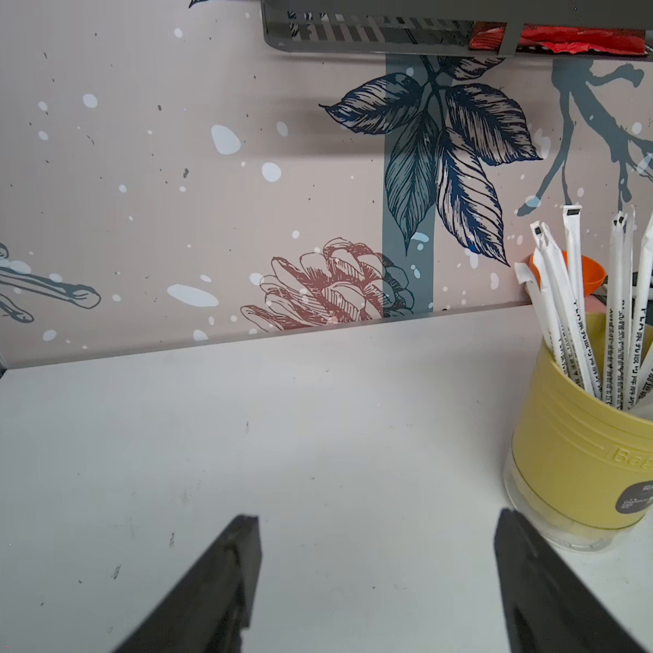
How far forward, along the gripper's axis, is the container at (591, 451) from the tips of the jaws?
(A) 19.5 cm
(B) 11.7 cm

(B) 11.7 cm

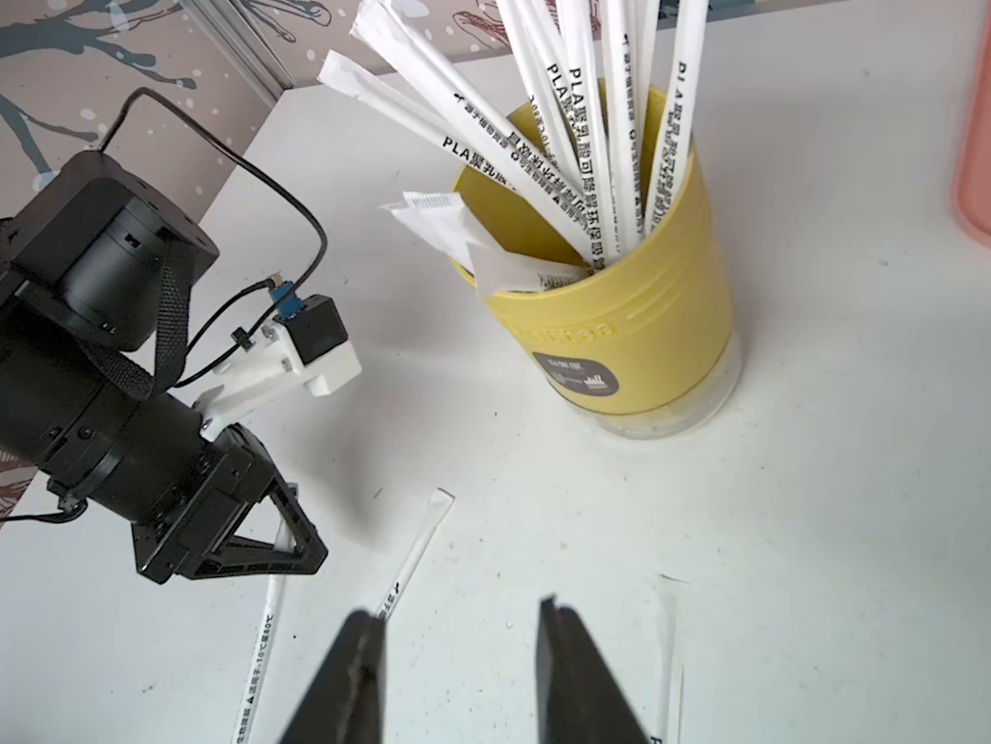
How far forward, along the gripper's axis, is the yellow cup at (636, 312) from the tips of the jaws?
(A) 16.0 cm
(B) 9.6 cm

(A) 16.0 cm

